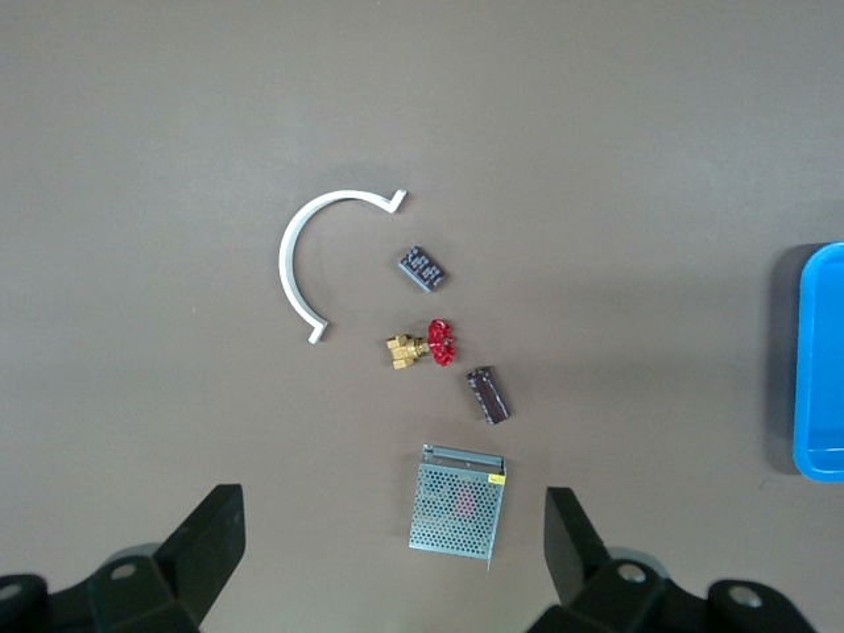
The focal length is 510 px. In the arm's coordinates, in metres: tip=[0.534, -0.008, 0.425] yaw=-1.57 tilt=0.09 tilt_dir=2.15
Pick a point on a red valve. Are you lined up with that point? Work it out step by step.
Red valve: pixel (441, 342)
Where the gripper would land: (443, 328)
Gap right in the image ≈ -0.003 m
Gap up in the image ≈ -0.013 m
Image right, in the arm's axes = (cos(yaw), sin(yaw)) = (cos(-1.57), sin(-1.57)) = (0.001, -1.000)
Image up, in the arm's axes = (-sin(yaw), cos(yaw)) = (1.000, 0.001)
Move = gap right × image right + gap up × image up = -0.003 × (0.001, -1.000) + (-0.013) × (1.000, 0.001) = (-0.013, 0.003) m
New position = tip + move = (0.534, -0.008) + (-0.013, 0.003) = (0.521, -0.005) m
Distance to move = √((-0.013)² + 0.003²) = 0.013 m
Lined up (within 0.02 m)? 0.013 < 0.02, so yes
